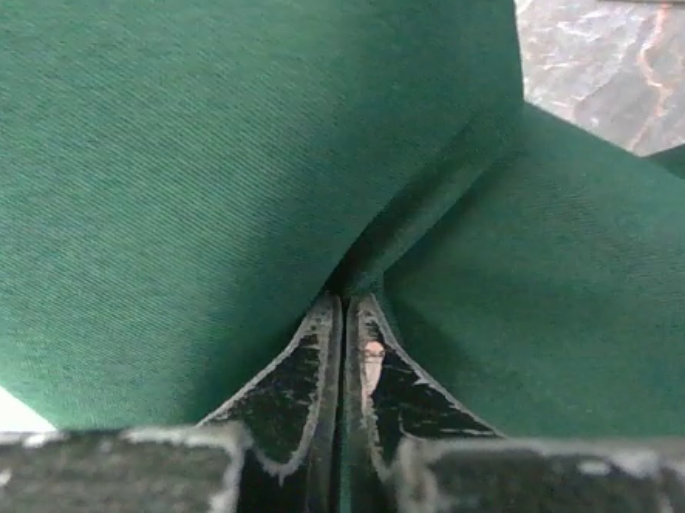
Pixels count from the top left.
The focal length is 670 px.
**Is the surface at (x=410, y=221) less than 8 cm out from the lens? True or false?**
false

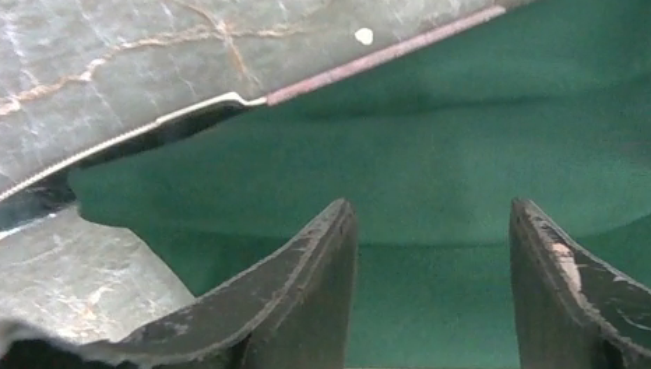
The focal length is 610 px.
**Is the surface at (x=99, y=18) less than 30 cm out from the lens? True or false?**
true

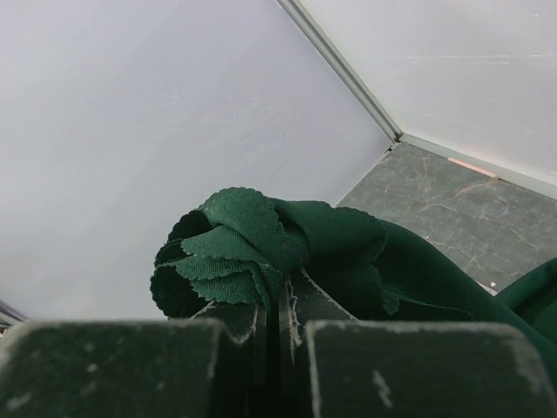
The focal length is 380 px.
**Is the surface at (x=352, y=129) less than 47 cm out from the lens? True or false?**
false

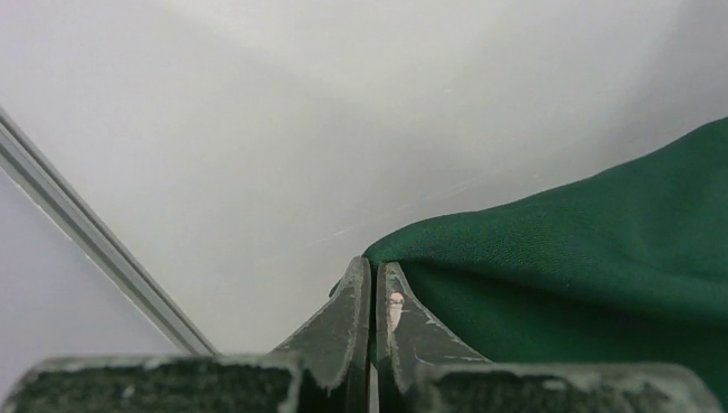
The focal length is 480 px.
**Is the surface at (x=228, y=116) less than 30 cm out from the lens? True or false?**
false

